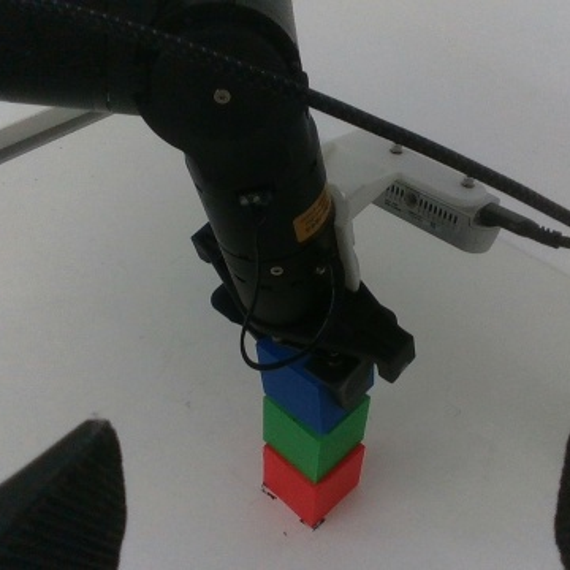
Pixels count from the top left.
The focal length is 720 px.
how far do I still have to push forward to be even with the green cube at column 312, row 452 Roughly 27.8 centimeters
